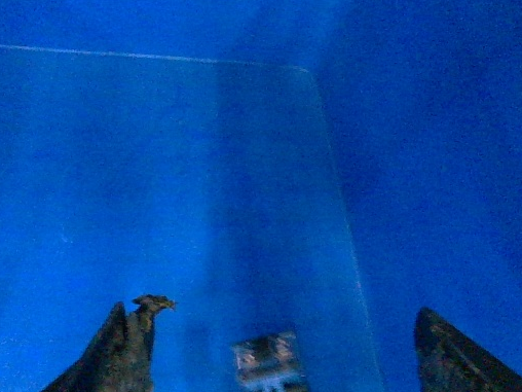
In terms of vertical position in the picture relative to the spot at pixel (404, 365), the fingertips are further up.
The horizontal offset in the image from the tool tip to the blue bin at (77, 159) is 126 millimetres to the left.
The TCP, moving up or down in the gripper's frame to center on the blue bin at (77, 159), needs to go 30 millimetres down.
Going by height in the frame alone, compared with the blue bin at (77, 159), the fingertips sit lower.
